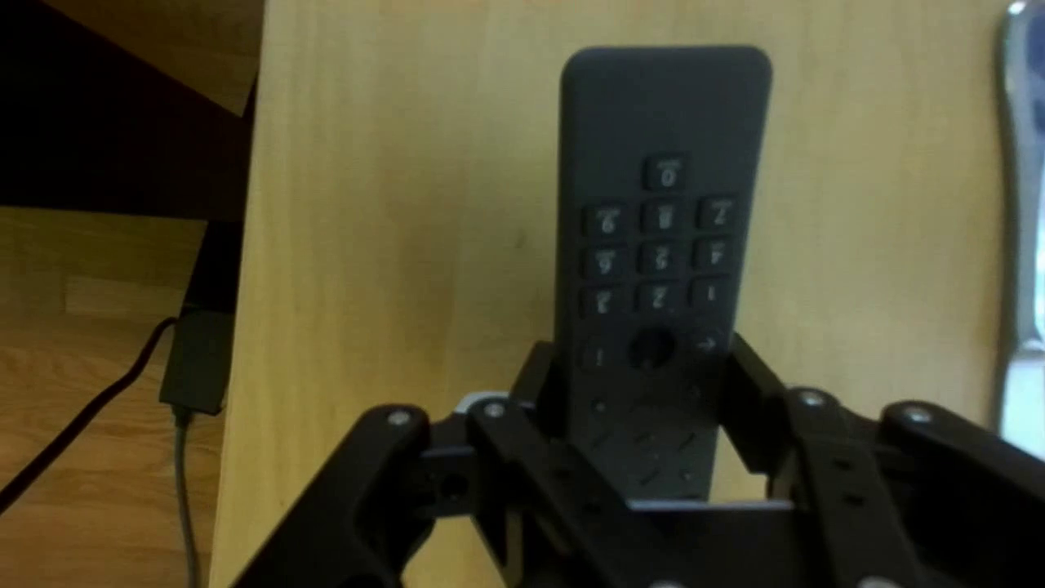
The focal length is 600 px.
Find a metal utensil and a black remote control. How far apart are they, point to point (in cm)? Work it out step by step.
Metal utensil: pixel (1021, 423), depth ≈ 22.2 cm
Black remote control: pixel (662, 121), depth ≈ 12.8 cm
Offset across the image ≈ 17.5 cm
Depth offset = 22.2 - 12.8 = 9.4 cm
Total distance = √(offset across the image² + depth offset²) = √(17.5² + 9.4²) = 19.9 cm
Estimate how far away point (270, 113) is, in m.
0.178
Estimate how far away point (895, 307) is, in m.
0.215
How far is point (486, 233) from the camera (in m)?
0.191
